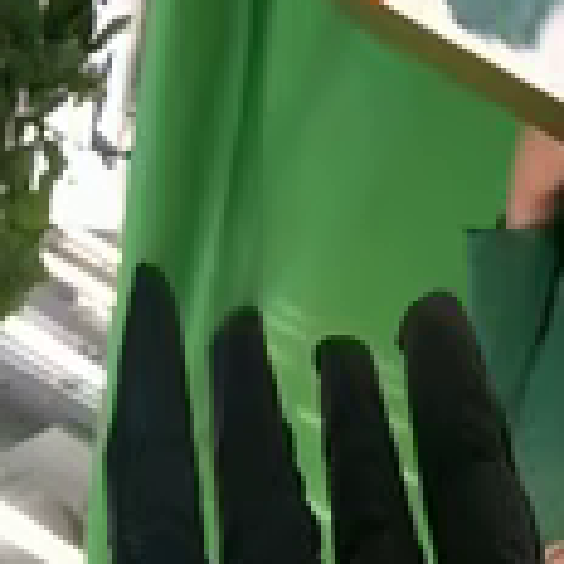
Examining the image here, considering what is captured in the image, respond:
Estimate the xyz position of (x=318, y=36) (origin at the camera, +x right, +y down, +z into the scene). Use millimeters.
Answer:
(87, -311, 1259)

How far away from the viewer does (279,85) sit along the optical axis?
1.287m

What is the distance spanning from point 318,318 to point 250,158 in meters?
0.264

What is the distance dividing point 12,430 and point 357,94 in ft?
11.921

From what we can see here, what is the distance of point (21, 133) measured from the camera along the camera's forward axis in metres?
2.998

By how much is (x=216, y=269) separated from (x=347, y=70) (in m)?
0.400

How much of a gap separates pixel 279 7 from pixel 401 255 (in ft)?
1.402

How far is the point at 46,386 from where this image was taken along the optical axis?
4130 mm

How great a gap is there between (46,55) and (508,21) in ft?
10.391

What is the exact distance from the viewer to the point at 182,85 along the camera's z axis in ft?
4.372

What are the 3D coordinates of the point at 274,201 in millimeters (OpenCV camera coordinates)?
(-12, -103, 1287)

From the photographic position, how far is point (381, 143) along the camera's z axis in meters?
1.233

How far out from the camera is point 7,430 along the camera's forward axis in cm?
409.3

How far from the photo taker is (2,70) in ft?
9.508

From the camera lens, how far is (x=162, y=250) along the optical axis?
1342 millimetres

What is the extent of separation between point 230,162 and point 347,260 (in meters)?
0.308

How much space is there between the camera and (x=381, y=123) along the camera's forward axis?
1.231 metres

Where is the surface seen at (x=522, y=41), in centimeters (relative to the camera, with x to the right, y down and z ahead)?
(7.4, -4.2, 16.3)
